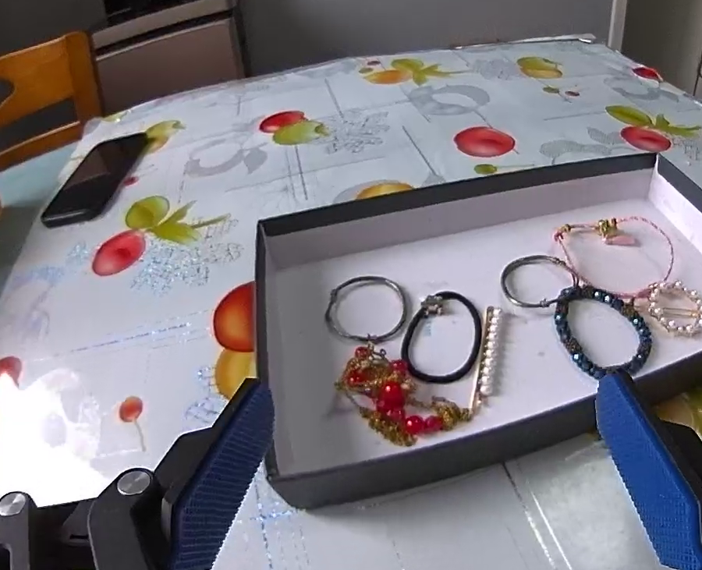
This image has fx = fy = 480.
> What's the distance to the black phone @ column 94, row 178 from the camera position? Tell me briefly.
45.2cm from the camera.
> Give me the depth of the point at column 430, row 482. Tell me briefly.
The point at column 430, row 482 sits about 19.9cm away.
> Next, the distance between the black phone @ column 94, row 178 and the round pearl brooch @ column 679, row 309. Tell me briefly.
roughly 53.2cm
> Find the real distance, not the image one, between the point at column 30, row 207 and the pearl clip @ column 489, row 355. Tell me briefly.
About 50.5cm apart.
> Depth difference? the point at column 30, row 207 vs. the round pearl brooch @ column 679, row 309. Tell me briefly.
Roughly 21.8cm.
